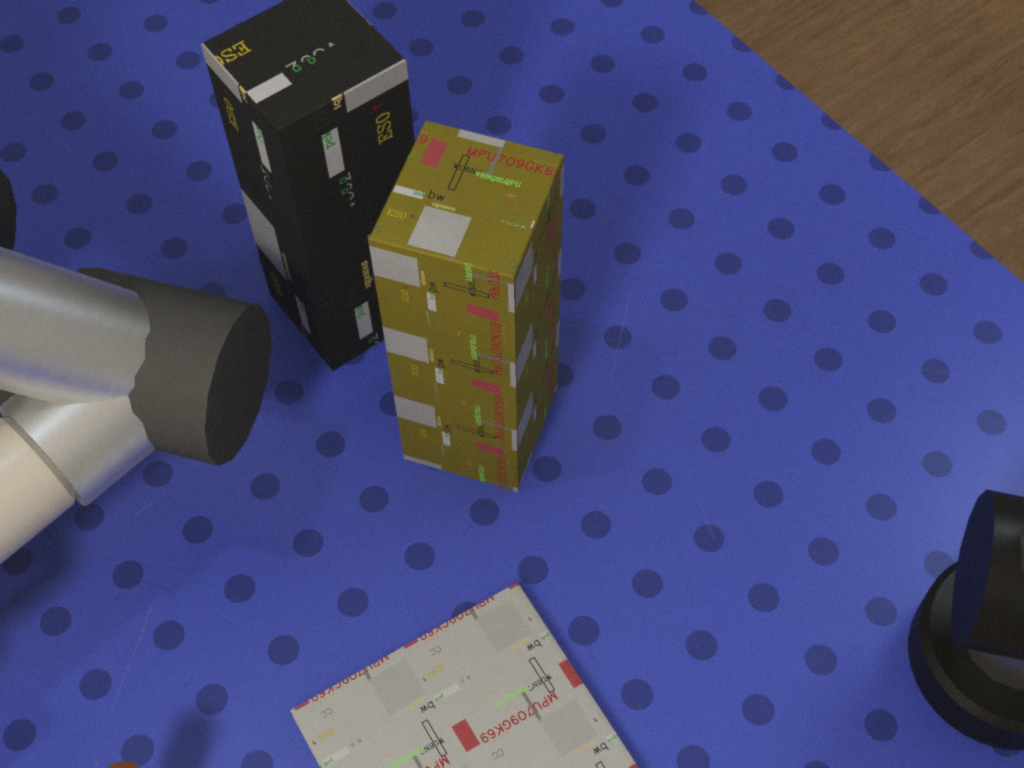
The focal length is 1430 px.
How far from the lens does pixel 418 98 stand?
966 millimetres

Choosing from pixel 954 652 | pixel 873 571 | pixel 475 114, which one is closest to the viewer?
pixel 954 652

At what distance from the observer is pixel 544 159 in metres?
0.665

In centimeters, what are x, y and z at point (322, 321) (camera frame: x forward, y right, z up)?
(80.8, -10.7, 3.5)

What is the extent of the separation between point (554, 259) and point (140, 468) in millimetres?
280

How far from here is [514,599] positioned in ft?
2.511

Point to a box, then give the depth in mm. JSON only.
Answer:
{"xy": [471, 300], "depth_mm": 658}

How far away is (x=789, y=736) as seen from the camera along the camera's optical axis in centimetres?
73.6

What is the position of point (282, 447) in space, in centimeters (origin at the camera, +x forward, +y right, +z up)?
(82.8, -13.3, -3.7)

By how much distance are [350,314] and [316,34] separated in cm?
17.8

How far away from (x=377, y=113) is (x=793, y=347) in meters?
0.302

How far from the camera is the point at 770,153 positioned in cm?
93.7

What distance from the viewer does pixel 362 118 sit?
702 millimetres

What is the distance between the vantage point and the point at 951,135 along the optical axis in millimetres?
2100

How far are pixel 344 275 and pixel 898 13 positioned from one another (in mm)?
1681

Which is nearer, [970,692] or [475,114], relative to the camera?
[970,692]

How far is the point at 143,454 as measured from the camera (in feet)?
2.267

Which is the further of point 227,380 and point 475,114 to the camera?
point 475,114
